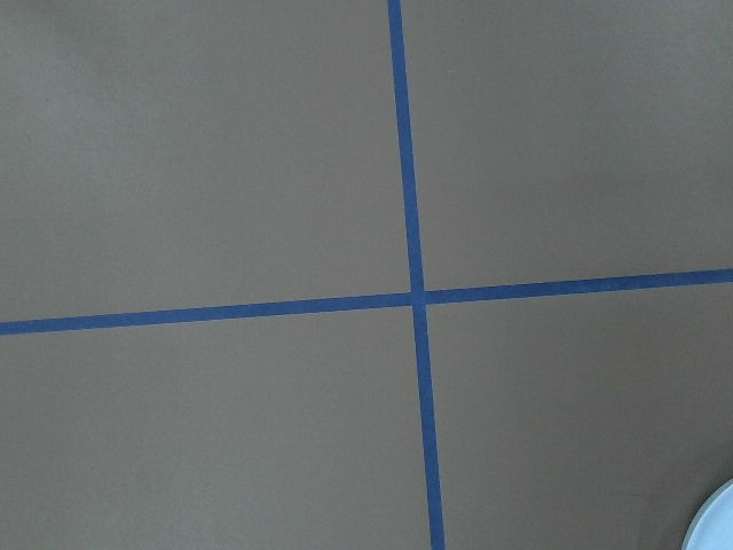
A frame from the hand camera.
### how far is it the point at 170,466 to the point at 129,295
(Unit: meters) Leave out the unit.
0.135

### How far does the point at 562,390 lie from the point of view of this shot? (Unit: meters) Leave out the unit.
0.388

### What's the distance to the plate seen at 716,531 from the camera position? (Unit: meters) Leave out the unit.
0.370

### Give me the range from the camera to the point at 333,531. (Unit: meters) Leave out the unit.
0.395

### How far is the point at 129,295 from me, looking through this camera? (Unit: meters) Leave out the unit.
0.413

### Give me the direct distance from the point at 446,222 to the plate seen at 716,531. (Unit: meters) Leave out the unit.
0.289

